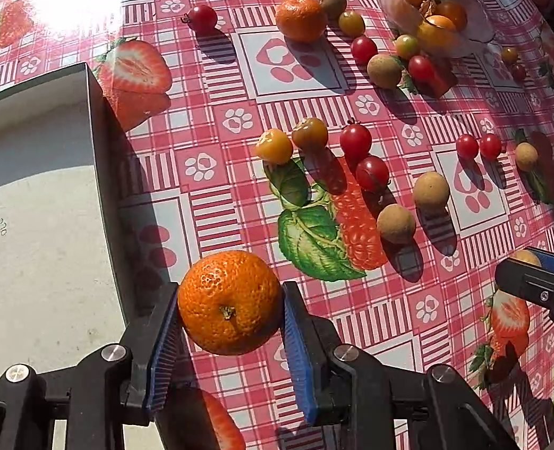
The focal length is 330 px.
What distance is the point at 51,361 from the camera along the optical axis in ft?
0.500

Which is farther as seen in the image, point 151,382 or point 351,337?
point 351,337

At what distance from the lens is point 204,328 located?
10.0 centimetres

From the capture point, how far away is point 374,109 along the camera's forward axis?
0.751 feet

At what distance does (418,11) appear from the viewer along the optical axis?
204mm

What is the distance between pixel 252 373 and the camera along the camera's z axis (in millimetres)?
179

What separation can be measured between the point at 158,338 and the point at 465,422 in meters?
0.085

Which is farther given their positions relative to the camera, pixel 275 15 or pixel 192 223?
pixel 275 15

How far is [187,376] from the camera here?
0.172 metres

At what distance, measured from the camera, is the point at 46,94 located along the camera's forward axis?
0.163 meters

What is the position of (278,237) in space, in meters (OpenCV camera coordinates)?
(0.001, 0.007, 0.197)

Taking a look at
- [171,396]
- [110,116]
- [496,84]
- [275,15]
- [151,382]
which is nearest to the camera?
[151,382]

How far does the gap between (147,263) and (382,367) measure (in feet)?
0.481

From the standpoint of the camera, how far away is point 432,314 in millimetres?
205

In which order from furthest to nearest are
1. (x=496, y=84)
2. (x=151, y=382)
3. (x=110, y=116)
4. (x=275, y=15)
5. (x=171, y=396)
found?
(x=496, y=84) > (x=275, y=15) > (x=110, y=116) > (x=171, y=396) > (x=151, y=382)

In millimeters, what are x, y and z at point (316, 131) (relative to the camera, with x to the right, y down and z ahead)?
(25, -57, 195)

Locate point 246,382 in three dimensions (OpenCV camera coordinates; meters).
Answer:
(-0.016, 0.093, 0.177)

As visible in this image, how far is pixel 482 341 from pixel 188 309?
23.1cm

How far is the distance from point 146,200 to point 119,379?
0.137 metres

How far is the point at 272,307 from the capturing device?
0.107m

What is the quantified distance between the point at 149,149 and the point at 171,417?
0.168 metres

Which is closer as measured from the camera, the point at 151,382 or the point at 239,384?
the point at 151,382

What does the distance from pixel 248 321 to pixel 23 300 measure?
0.515 ft
